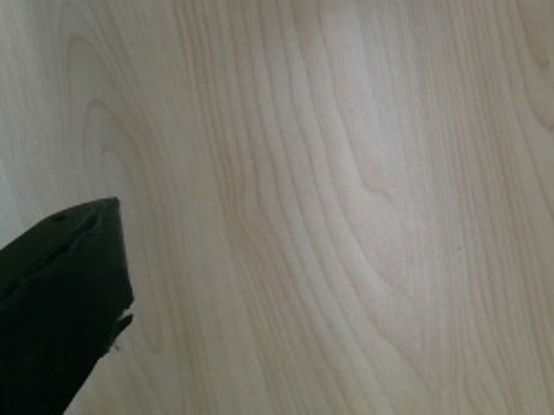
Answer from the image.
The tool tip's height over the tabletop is 128 millimeters.
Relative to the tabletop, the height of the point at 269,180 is 0 millimeters.
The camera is 236 millimeters above the tabletop.
